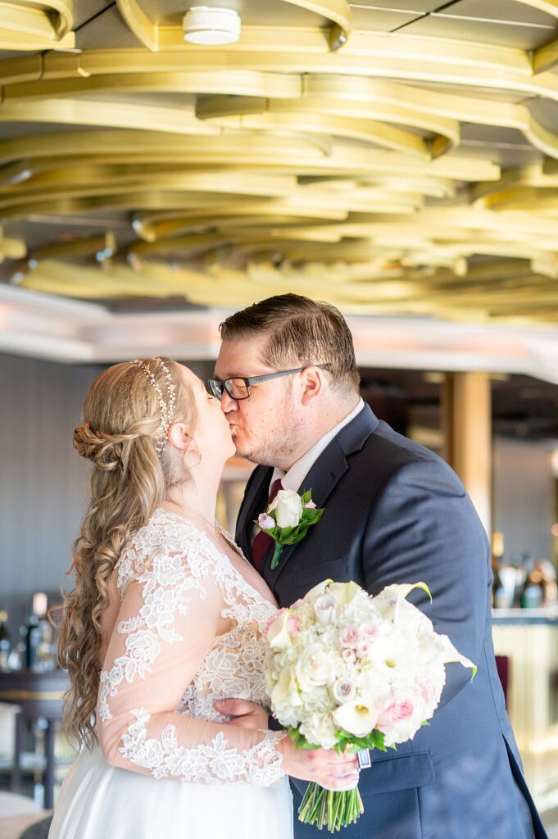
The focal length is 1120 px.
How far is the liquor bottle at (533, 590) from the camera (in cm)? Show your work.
Endpoints: (535, 566), (533, 608)
True size ≈ 39.4 cm
Apparent size = √((535 − 533)² + (608 − 566)²) = 42 px
Distance from the camera = focal length × true size ÷ apparent size = 1120 × 39.4 ÷ 42 = 1050.7 cm
